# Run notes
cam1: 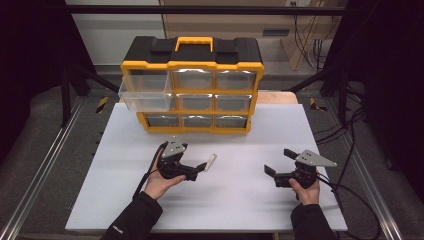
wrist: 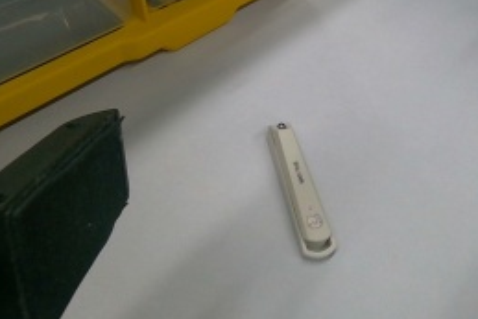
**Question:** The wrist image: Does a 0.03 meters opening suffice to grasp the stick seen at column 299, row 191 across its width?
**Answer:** yes

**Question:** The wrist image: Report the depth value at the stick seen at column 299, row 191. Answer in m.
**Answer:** 0.185

